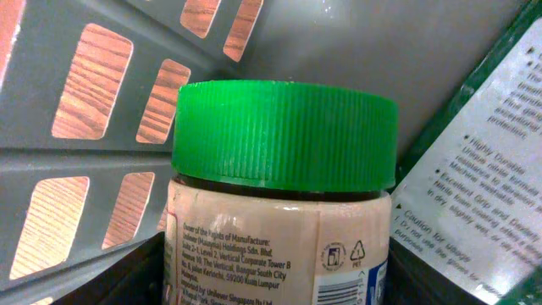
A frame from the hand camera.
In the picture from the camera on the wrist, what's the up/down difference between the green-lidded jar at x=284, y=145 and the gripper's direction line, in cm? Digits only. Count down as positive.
-4.7
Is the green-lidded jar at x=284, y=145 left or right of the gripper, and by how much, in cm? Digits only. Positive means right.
0.4
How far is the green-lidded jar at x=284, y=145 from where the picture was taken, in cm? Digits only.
6.0
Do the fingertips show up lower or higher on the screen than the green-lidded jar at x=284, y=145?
lower
